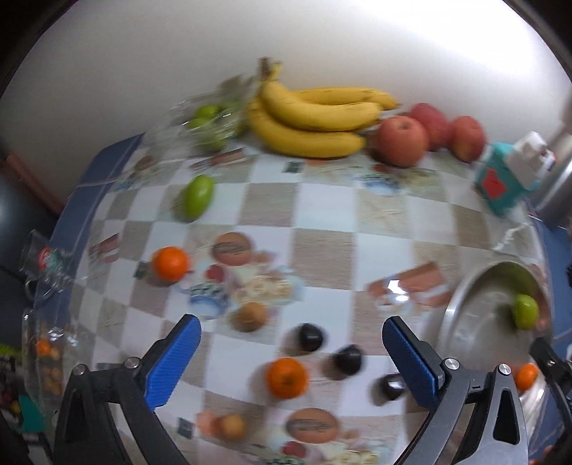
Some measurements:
the checkered worktop near (322, 200) → the orange near (286, 377) length (cm) ... 18.8
the orange near (286, 377) range from camera (cm) ... 15.5
farther item, the point at (457, 170) vs the point at (359, 385) ... point at (457, 170)
distance from the green fruit near (198, 195) to the point at (353, 323) (cm) ... 21.9
camera-to-checkered worktop near (322, 200) distance (cm) ... 24.7
closest between the point at (386, 316) and the point at (399, 172) ... point at (386, 316)
the green fruit near (198, 195) depth value (cm) ... 23.8
